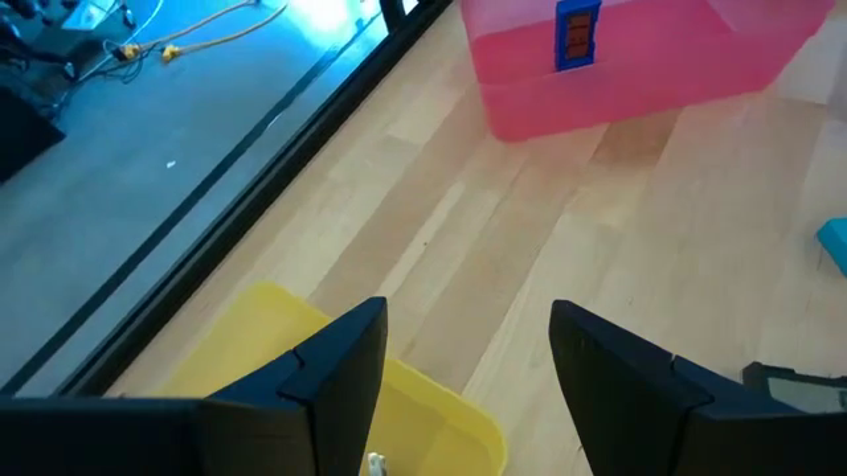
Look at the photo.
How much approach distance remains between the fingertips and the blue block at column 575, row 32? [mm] 320
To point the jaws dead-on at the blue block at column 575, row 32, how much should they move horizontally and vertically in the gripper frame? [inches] right 4.7, up 4.0
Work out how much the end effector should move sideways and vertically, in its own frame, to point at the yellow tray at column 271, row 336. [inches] left 4.7, down 4.3
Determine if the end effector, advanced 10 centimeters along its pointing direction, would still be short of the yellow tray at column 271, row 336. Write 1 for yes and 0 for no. 1
